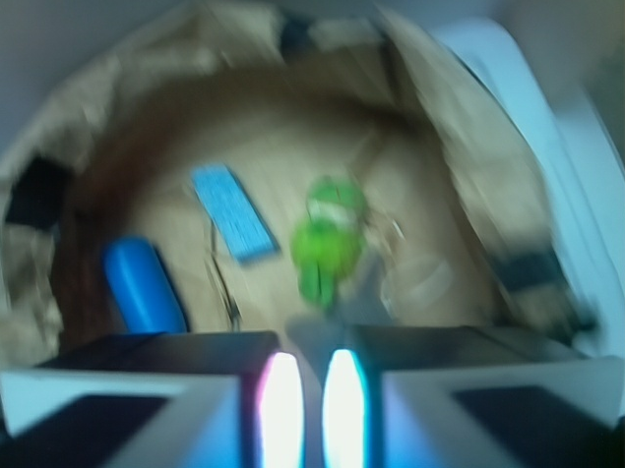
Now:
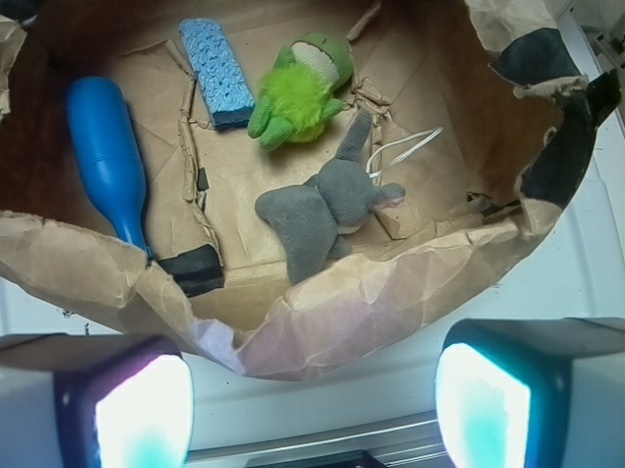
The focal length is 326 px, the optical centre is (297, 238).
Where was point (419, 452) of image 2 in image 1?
out of view
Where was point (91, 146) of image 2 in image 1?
[133, 303]
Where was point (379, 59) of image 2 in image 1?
[380, 176]
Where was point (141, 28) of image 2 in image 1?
[155, 170]
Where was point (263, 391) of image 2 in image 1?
out of view
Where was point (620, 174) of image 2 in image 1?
out of view
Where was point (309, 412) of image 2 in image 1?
out of view
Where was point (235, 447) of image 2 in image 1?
out of view
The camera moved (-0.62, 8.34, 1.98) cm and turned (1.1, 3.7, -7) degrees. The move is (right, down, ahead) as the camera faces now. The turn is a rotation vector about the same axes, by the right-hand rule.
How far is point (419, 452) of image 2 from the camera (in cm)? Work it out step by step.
Same point in image 1: out of view, so can't triangulate
Estimated depth ≈ 17.0 cm
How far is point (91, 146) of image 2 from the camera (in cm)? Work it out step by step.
Same point in image 1: (133, 303)
Lens distortion: too large to triangulate
Estimated depth ≈ 17.6 cm
